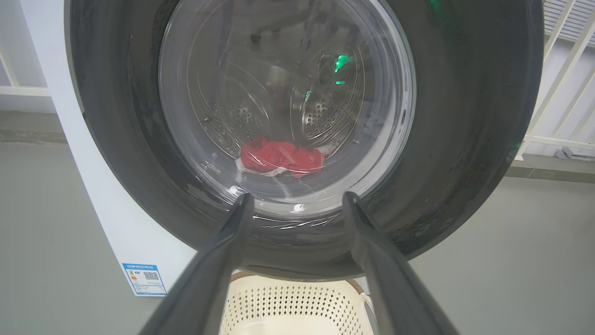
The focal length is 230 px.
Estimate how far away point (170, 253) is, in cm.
44.4
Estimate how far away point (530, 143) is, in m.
1.44
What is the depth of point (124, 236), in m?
0.41
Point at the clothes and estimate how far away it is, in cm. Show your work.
Position in the image: (278, 157)
Opposite edges: (240, 152), (322, 166)
Size in pixels = sqrt((322 - 240)^2 + (166 - 152)^2) = 83 px
Physical size ≈ 15.1 cm
Distance = focal length * physical size / size in pixels = 230 * 15.1 / 83 = 41.8 cm
